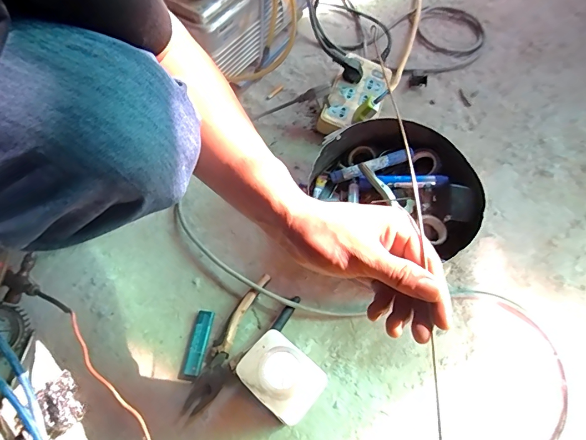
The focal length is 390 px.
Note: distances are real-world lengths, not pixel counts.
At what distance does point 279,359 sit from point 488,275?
378 mm

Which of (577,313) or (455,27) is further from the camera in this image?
(455,27)

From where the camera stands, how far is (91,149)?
0.238m

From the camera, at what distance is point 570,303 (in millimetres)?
565

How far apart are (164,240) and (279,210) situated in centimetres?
33.0

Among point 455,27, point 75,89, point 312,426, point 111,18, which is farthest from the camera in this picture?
point 455,27

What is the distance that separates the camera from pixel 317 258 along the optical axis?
29.8cm

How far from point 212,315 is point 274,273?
10.4cm

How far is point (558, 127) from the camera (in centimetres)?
71.8

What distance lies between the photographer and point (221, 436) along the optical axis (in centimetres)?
46.3

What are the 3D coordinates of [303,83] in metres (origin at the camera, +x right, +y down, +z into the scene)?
(0.021, -0.264, 0.749)

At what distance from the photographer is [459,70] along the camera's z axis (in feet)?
2.542

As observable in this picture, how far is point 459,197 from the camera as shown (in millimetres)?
545

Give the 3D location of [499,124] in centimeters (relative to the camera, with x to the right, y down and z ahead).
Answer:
(39.1, -18.1, 73.2)

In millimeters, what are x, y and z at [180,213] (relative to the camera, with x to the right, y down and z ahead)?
(-175, -10, 602)

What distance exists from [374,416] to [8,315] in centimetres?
48.0

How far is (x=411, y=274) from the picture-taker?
28.1cm

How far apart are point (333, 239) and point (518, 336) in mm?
397

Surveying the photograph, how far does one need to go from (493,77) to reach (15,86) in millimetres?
814

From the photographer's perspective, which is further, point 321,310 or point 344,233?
point 321,310

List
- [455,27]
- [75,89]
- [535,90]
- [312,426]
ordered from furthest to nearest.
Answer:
[455,27] → [535,90] → [312,426] → [75,89]

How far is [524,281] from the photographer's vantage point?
0.580 m

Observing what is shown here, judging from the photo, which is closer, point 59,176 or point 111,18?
point 59,176
